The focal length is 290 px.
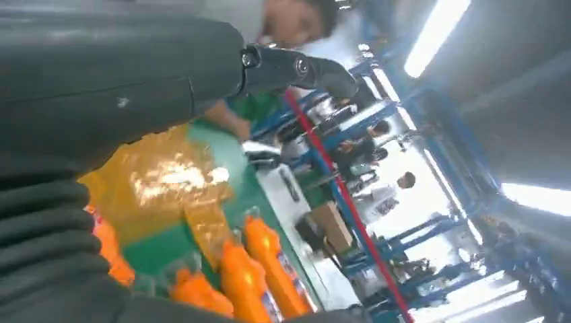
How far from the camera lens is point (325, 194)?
230.8cm

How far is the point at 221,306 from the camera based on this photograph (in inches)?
13.83

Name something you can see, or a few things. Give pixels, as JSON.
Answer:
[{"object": "sheet", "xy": [161, 175]}]

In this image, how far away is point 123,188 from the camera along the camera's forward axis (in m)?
0.384
